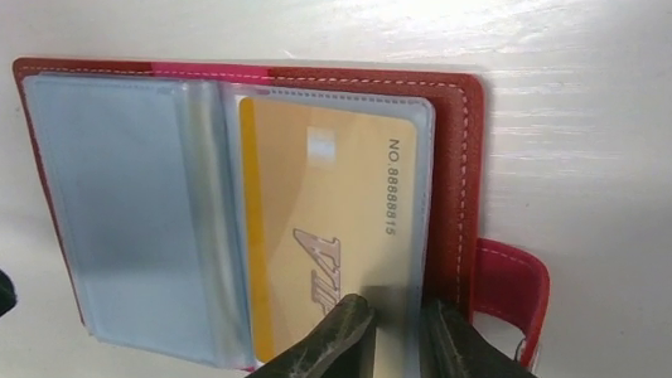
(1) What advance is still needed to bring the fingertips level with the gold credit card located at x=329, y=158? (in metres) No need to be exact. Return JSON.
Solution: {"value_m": 0.03}
